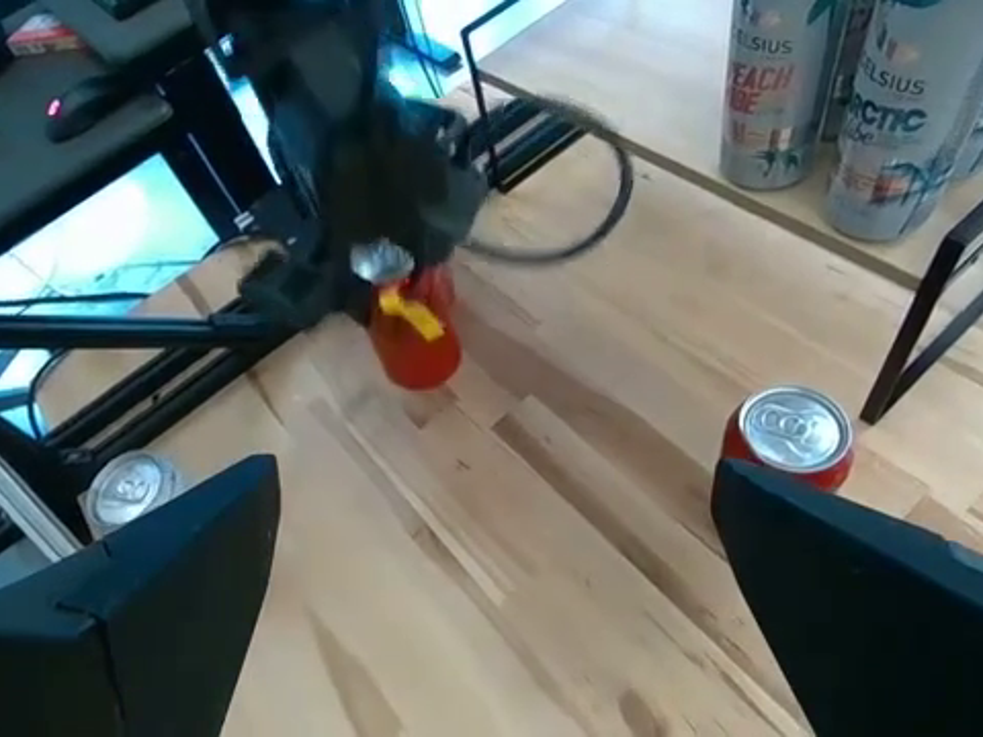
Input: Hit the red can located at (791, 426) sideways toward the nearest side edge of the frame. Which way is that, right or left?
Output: right
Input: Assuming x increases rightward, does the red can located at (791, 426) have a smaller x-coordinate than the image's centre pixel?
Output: no
